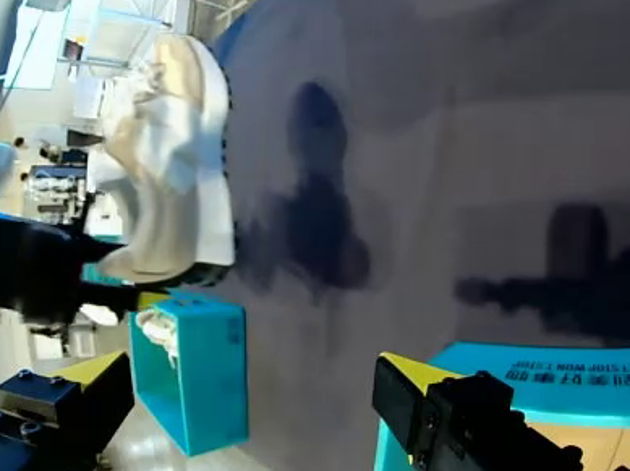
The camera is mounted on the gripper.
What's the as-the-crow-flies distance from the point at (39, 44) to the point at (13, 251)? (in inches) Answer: about 84.8 in
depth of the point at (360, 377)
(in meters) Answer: about 0.434 m
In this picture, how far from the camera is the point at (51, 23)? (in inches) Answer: about 51.6 in
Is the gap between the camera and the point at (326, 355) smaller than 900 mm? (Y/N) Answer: Y
